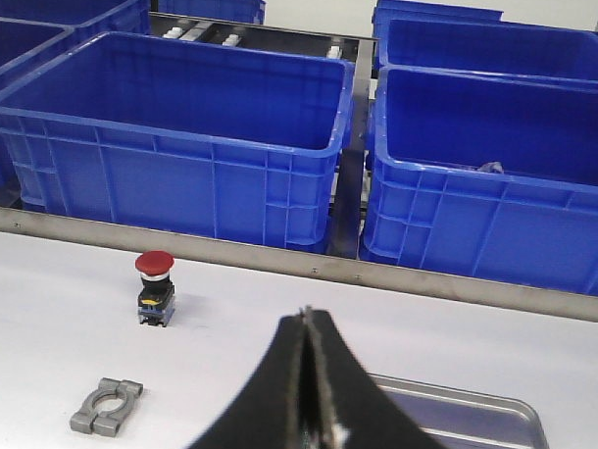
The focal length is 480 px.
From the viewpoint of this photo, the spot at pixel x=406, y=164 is fifty-two centimetres away.
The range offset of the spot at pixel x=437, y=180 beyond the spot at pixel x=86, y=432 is twelve centimetres.
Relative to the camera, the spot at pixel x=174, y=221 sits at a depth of sixty-three centimetres.
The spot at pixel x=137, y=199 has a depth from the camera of sixty-two centimetres.
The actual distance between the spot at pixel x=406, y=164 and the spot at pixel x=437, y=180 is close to four centimetres.
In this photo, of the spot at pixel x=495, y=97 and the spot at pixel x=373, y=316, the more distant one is the spot at pixel x=495, y=97.
